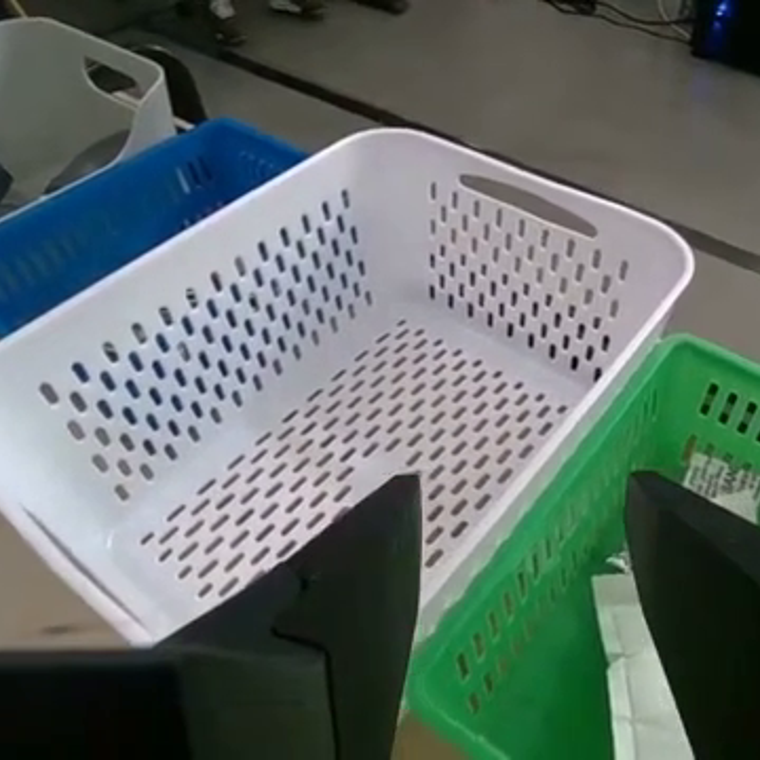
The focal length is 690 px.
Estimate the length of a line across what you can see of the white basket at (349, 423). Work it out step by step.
Real span ≈ 20.1 cm
Opposite edges: (64, 580), (658, 220)
Span in pixels = √((658 − 64)² + (580 − 220)²) = 695 px
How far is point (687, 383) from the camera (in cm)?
24.1
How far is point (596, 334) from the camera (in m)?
0.274
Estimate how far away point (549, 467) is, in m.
0.181
